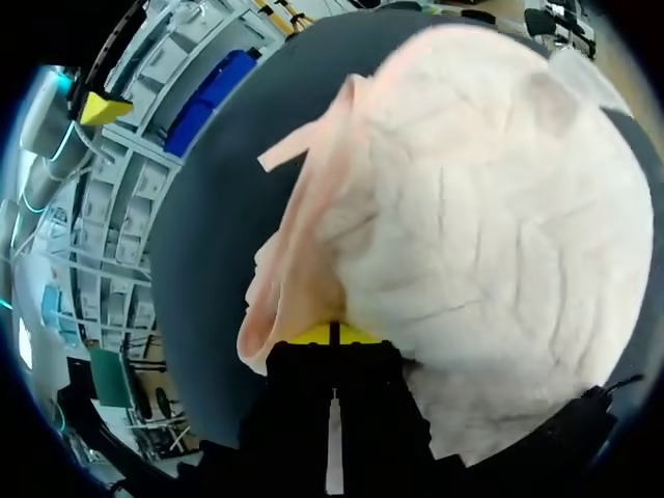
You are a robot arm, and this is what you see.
<question>Where in the image can you see the towel?</question>
<answer>column 477, row 209</answer>
<question>Pixel column 242, row 391 — depth, in mm? No need to be exact.</question>
<answer>155 millimeters</answer>
<question>depth of pixel column 505, row 341
Give it in mm. No need to be exact.</question>
<answer>70 millimeters</answer>
